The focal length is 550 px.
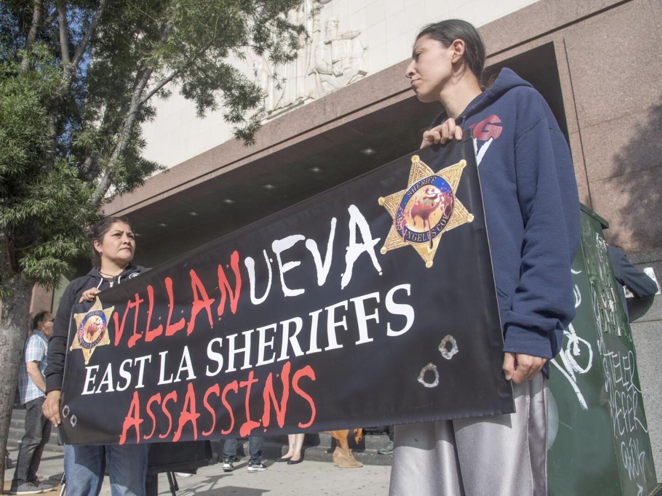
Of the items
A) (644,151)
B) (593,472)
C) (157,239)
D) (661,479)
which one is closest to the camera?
(593,472)

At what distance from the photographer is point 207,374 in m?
2.51

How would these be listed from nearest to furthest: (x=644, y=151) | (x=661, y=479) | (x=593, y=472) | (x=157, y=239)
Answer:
(x=593, y=472) < (x=661, y=479) < (x=644, y=151) < (x=157, y=239)

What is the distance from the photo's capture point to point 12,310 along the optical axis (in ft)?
20.1

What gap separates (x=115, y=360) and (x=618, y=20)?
24.5 feet

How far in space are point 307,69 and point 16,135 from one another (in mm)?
7923

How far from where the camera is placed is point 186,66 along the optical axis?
23.1ft

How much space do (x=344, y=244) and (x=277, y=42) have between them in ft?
22.9

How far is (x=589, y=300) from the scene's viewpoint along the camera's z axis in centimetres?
283

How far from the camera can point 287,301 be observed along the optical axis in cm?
223

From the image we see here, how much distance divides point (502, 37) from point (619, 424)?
7.04 meters

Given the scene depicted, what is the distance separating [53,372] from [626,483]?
3170 millimetres

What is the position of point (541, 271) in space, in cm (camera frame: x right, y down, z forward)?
(56, 6, 147)

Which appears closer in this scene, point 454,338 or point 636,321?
point 454,338

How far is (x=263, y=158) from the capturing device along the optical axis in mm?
11550

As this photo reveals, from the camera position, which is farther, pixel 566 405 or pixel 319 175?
pixel 319 175

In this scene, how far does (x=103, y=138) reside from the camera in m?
6.83

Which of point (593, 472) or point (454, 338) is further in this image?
point (593, 472)

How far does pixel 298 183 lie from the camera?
1293 centimetres

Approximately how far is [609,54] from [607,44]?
0.16 meters

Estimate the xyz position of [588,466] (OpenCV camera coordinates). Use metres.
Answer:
(1.19, 1.01, 2.54)

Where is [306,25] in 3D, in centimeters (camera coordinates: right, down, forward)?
(-55, -503, 1243)

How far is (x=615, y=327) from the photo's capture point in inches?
126
